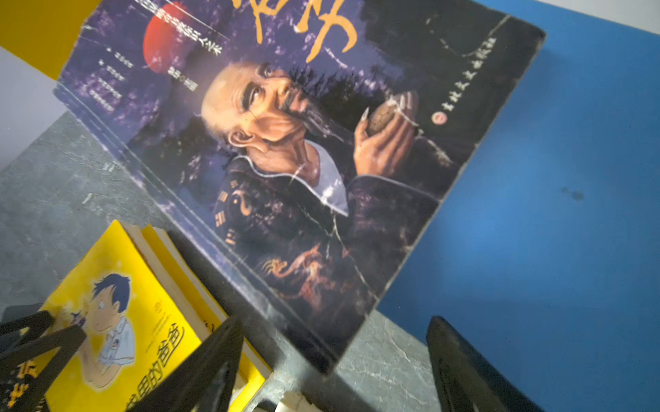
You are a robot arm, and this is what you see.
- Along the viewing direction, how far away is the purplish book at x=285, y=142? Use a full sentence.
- The distance from the camera to the purplish book at x=285, y=142 is 0.100 metres.
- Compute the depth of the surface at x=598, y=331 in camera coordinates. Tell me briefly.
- The surface at x=598, y=331 is at a depth of 0.096 metres.
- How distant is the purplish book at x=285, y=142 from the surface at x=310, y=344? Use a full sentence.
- Going straight from the surface at x=310, y=344 to the purplish book at x=285, y=142 covers 0.074 metres.
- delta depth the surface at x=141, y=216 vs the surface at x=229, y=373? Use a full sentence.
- The surface at x=141, y=216 is more remote from the camera than the surface at x=229, y=373 by 0.223 metres.
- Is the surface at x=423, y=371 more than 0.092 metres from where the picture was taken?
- Yep.
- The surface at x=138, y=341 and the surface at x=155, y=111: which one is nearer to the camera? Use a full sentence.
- Comparing how far the surface at x=138, y=341 and the surface at x=155, y=111 are from the camera, the nearer is the surface at x=155, y=111.
